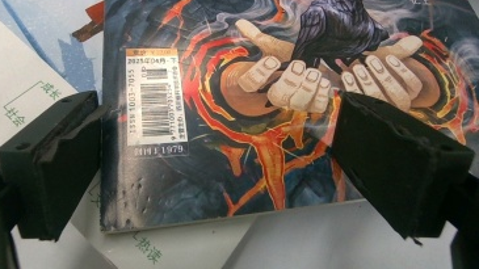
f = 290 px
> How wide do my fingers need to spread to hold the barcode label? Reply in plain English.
Somewhere near 18 mm.
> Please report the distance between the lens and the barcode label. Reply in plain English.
Its depth is about 94 mm.
